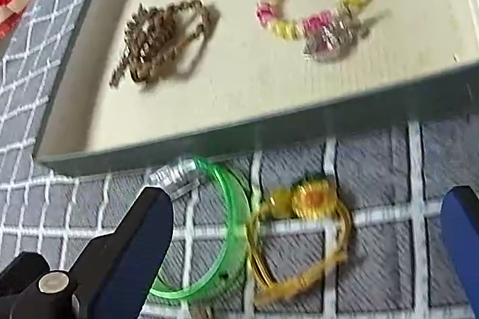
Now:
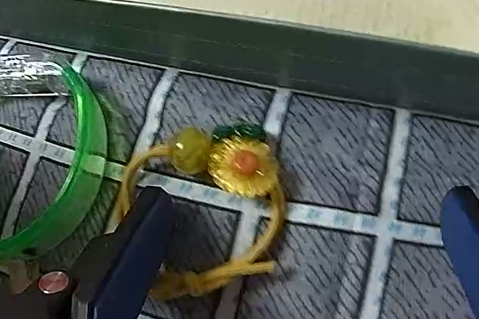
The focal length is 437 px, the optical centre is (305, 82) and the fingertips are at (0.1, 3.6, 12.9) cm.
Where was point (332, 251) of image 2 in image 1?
[386, 236]
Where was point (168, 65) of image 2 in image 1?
[255, 150]
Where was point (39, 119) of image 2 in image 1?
[184, 213]
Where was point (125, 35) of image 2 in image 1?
[222, 142]
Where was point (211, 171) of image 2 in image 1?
[295, 211]
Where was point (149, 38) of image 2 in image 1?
[238, 138]
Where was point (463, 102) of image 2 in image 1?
[454, 101]
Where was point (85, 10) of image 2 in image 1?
[187, 143]
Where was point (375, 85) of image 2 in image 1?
[389, 113]
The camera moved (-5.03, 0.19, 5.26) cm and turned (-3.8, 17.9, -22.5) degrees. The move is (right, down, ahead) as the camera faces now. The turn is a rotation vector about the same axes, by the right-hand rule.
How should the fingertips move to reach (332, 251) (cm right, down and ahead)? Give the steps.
Same point in image 1: (386, 236)
Lens distortion: large, but it has little effect on this depth
Corrected for the turn = (386, 236) rotated by (3.8, -17.9, 22.5) degrees = (192, 199)
Parallax in x = 192 − 332 = -140 px
Pixels from centre = 192 − 305 = -113 px
Depth = (focal length × move right − pixels from centre × move ahead) / parallax = (437 × (-5.03) − (-113) × 5.26) / (-140) = (-2198.11 − (-594.38)) / (-140) = -1603.73 / (-140) = 11.5 cm
Right of the camera ≈ 0.8 cm
Down from the camera ≈ 4.7 cm
From the fingertips = (right, down, depth) − fingertips = (0.8, 4.7, 11.5) − (0.1, 3.6, 12.9) = (0.7, 1.1, -1.4) cm
Between the fingers? yes
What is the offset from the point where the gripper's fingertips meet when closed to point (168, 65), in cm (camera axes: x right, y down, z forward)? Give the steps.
Same point in image 1: (255, 150)
Lens distortion: small
Corrected for the turn = (255, 150) rotated by (3.8, -17.9, 22.5) degrees = (92, 72)
Parallax in x = 92 − 168 = -76 px
Pixels from centre = 92 − 305 = -213 px
Depth = (focal length × move right − pixels from centre × move ahead) / parallax = (437 × (-5.03) − (-213) × 5.26) / (-76) = (-2198.11 − (-1120.38)) / (-76) = -1077.73 / (-76) = 14.2 cm
Right of the camera ≈ -4.6 cm
Down from the camera ≈ -0.6 cm
From the fingertips = (right, down, depth) − fingertips = (-4.6, -0.6, 14.2) − (0.1, 3.6, 12.9) = (-4.7, -4.2, 1.3) cm
Between the fingers? no
